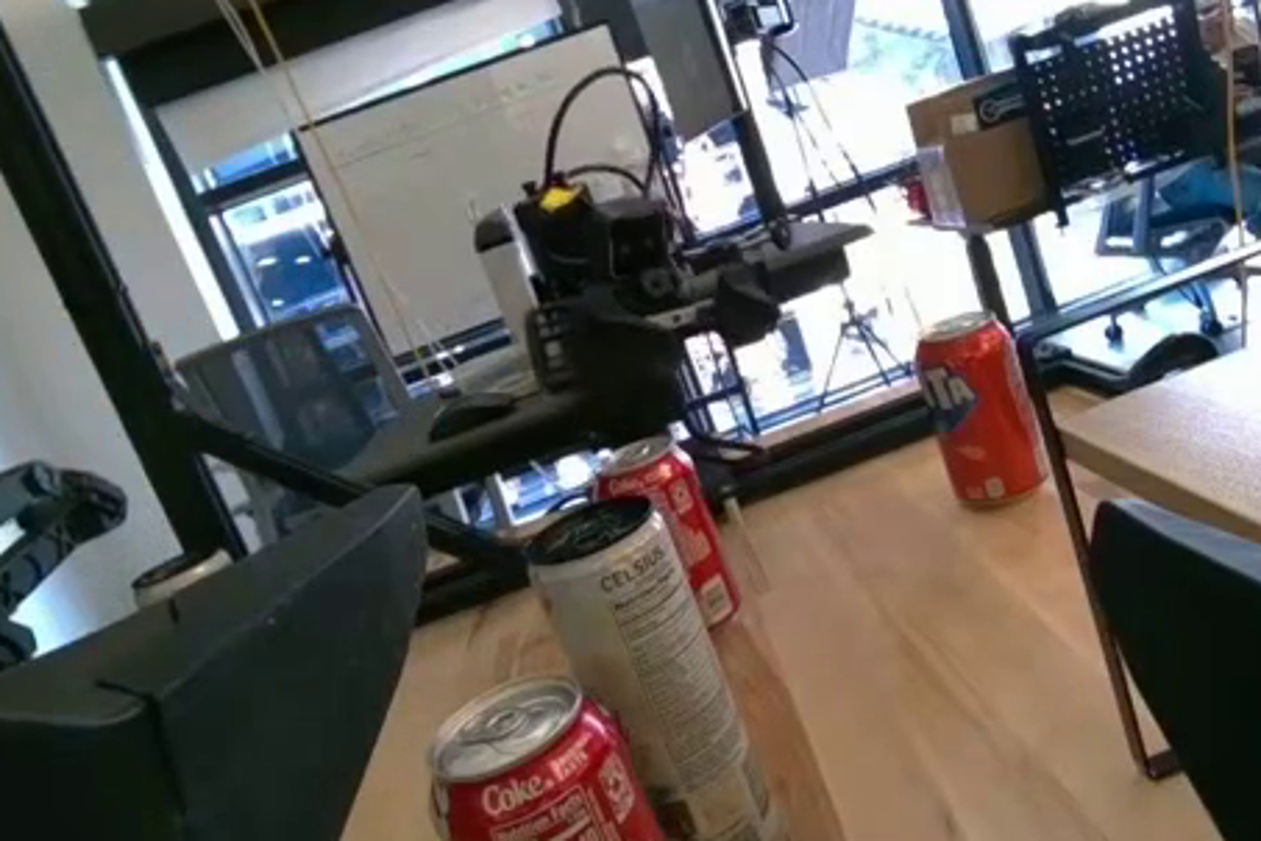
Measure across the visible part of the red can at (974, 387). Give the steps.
Physical span ≈ 12.6 cm
Opposite edges: (953, 318), (1008, 499)
Span in the image = √((1008 − 953)² + (499 − 318)²) = 189 px
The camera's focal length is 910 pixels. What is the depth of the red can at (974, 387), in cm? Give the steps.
Depth = focal length × physical span ÷ span in the image = 910 × 12.6 ÷ 189 = 60.7 cm
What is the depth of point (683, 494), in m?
0.555
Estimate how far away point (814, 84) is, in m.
3.571
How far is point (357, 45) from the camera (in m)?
3.463
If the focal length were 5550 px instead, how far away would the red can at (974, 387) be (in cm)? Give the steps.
Depth = focal length × physical span ÷ span in the image = 5550 × 12.6 ÷ 189 = 370.0 cm
